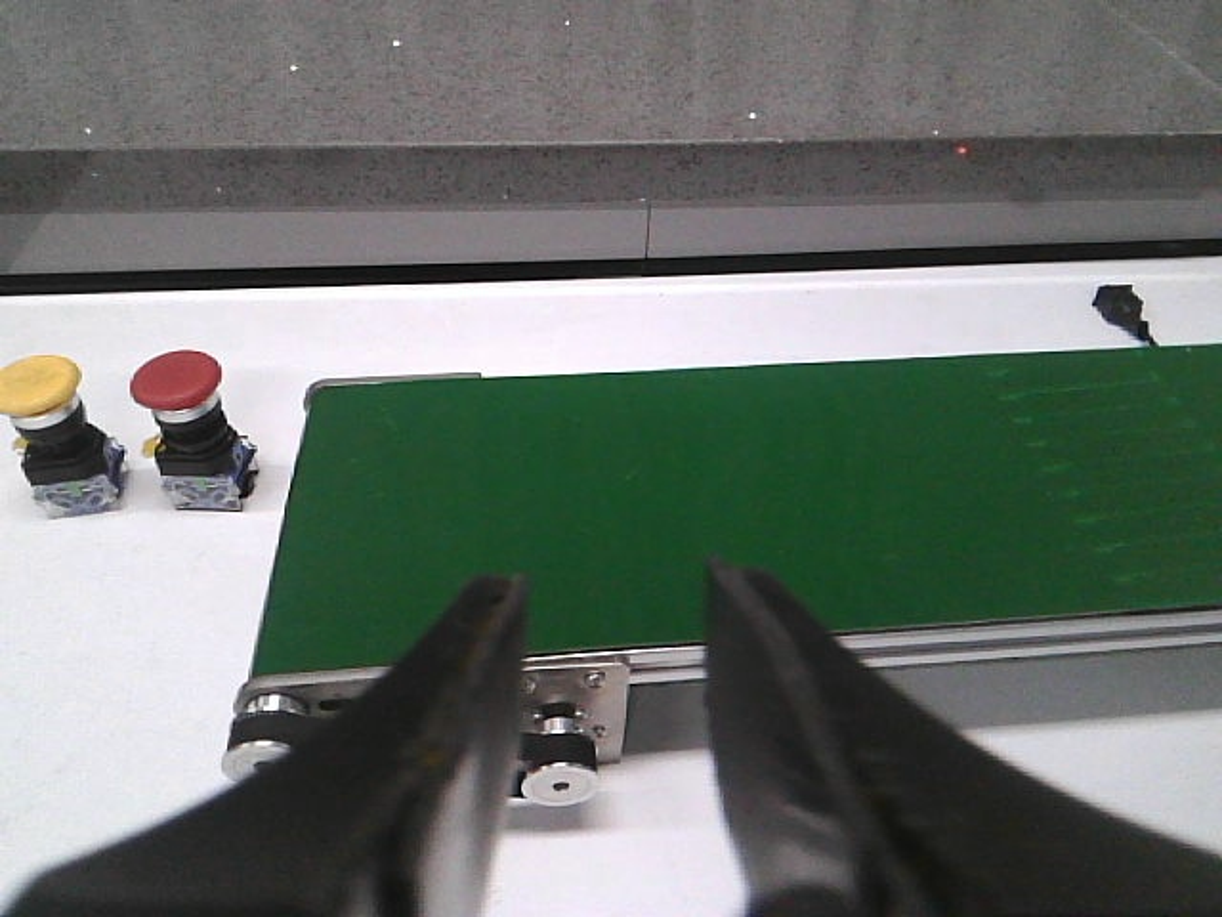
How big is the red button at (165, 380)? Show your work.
True size ~ 3.8 cm
Endpoints: (132, 380), (220, 380)
Size in the image = 220 - 132 = 88 px
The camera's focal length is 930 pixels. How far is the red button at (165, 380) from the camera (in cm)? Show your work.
Depth = focal length * true size / size in the image = 930 * 3.8 / 88 = 40.2 cm
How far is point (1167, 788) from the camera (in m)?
0.364
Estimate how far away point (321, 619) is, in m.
0.334
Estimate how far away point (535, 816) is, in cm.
35.5
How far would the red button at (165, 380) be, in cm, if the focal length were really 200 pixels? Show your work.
Depth = focal length * true size / size in the image = 200 * 3.8 / 88 = 8.6 cm
